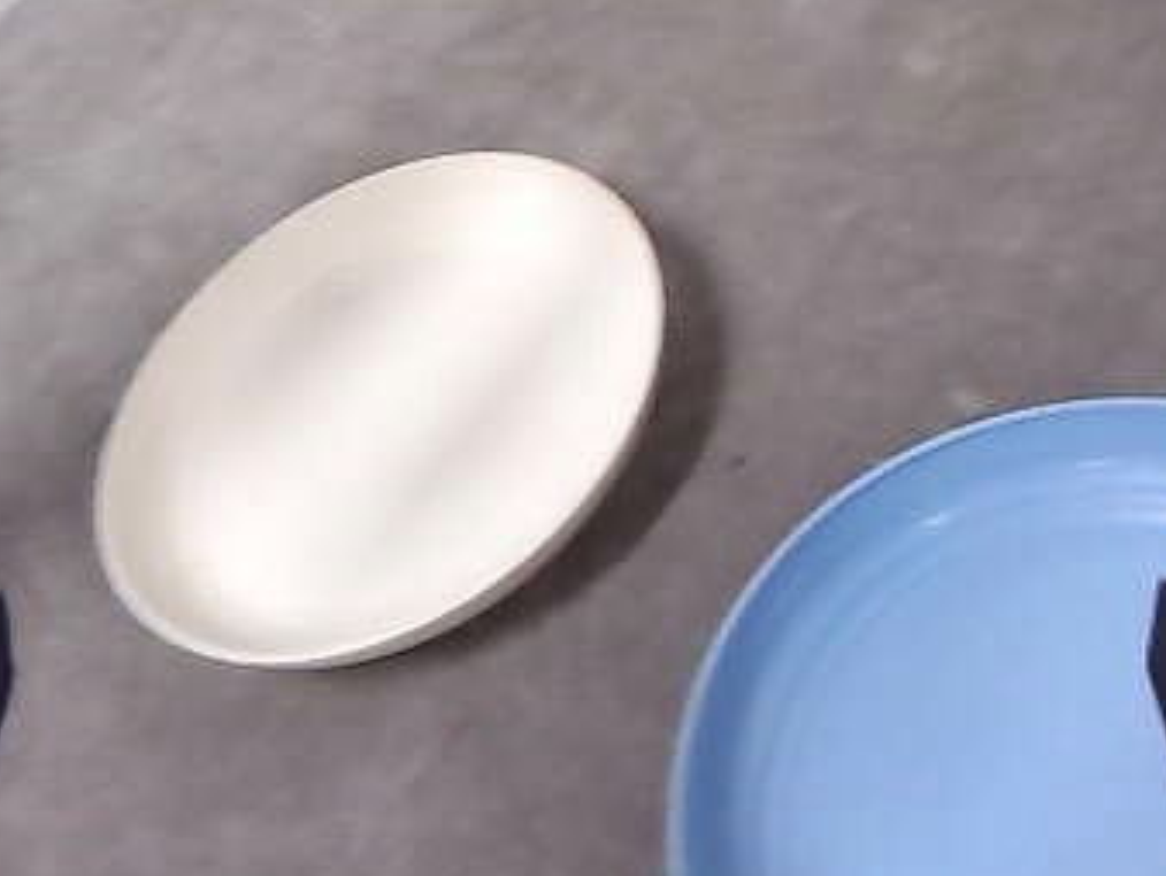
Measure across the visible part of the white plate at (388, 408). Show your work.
Physical size ≈ 19.4 cm
Edge pixels: (162, 635), (609, 189)
Apparent size = √((609 − 162)² + (635 − 189)²) = 631 px
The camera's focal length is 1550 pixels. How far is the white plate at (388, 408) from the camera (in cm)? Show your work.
Distance from the camera = focal length × physical size / apparent size = 1550 × 19.4 / 631 = 47.7 cm
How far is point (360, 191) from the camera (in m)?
0.566
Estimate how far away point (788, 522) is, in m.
0.429
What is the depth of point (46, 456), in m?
0.578
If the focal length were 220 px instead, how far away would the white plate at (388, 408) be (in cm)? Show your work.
Distance from the camera = focal length × physical size / apparent size = 220 × 19.4 / 631 = 6.8 cm
